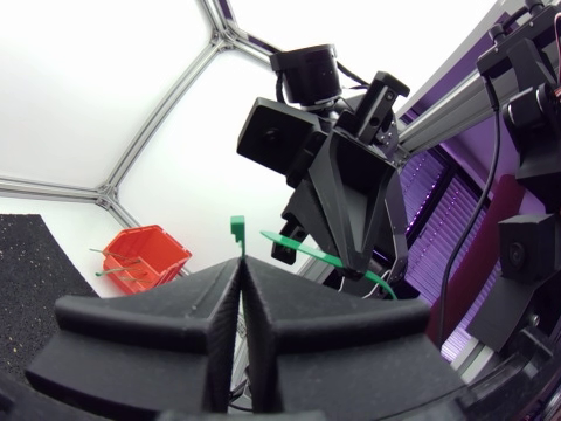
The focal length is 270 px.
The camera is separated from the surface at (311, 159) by 18.2 cm.
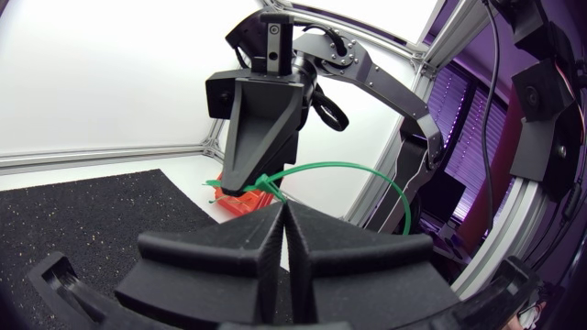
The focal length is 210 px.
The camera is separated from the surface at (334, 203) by 80.5 cm.
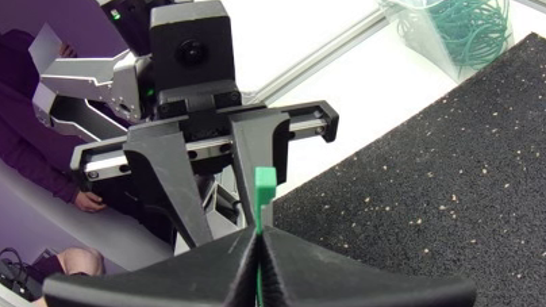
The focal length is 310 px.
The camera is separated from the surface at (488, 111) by 34.0 cm.
